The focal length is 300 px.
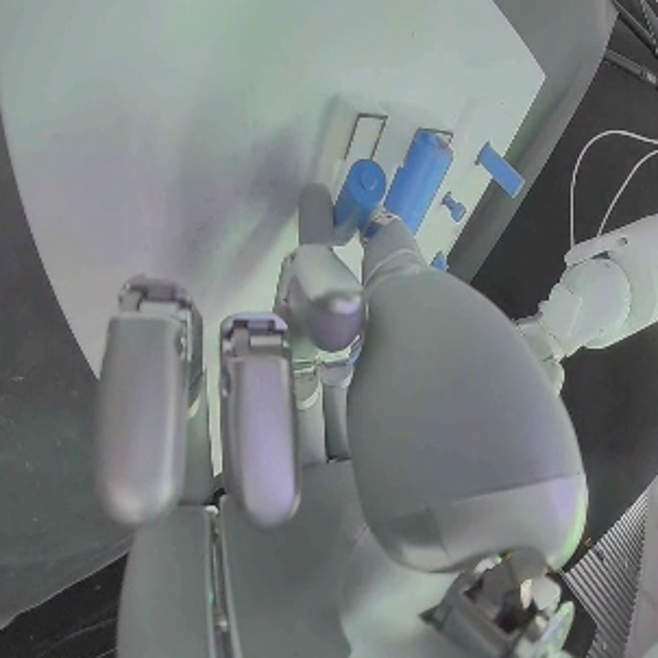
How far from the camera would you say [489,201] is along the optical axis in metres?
0.36

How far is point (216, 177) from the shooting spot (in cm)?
9.6

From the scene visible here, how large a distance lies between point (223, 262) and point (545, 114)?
0.44m

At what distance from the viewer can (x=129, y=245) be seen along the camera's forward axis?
0.09 meters

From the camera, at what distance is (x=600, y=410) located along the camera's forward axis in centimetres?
65.7

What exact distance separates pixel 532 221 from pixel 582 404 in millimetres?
541

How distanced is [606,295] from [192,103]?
40.9cm

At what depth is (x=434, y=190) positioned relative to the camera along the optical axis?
0.477 ft

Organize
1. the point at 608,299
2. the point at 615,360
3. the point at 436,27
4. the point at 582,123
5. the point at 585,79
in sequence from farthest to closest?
the point at 615,360, the point at 582,123, the point at 585,79, the point at 608,299, the point at 436,27

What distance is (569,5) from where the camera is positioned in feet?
0.49

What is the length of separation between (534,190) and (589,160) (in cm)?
14.4

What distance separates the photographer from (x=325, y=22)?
0.08 m

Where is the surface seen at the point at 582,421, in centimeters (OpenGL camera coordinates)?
(79.3, -26.8, -70.3)

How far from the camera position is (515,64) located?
0.537ft

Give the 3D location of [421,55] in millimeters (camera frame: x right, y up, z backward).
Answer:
(42, 105, -111)

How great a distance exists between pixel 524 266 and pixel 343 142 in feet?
2.13

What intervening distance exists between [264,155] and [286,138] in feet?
0.03

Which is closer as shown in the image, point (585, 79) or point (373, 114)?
point (373, 114)

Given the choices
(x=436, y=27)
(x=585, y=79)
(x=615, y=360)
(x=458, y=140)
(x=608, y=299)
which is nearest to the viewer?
(x=436, y=27)

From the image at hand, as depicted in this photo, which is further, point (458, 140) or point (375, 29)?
point (458, 140)

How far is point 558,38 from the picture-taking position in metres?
0.18

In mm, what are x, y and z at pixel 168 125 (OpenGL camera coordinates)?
(-50, 47, -73)

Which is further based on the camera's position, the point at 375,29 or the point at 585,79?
the point at 585,79
